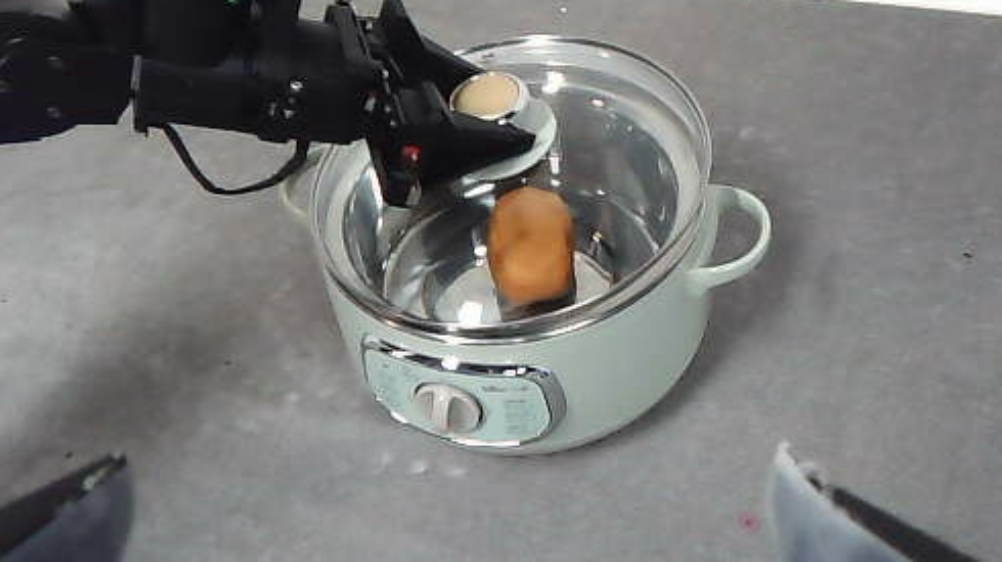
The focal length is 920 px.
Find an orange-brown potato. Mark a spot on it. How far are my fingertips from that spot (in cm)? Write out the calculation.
Where the fingertips would meet: at (469, 479), depth ≈ 13.4 cm
Orange-brown potato: at (528, 248), depth ≈ 56.4 cm
Forward = object depth - fingertip depth = 56.4 - 13.4 = 43.0 cm
Right of the fingertips ≈ 3.6 cm
Down from the fingertips ≈ -5.9 cm
Distance = √(forward² + right² + down²) = √(43.0² + 3.6² + (-5.9)²) = 43.6 cm
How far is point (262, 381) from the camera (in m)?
0.653
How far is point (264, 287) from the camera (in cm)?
71.0
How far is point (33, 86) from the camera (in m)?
0.388
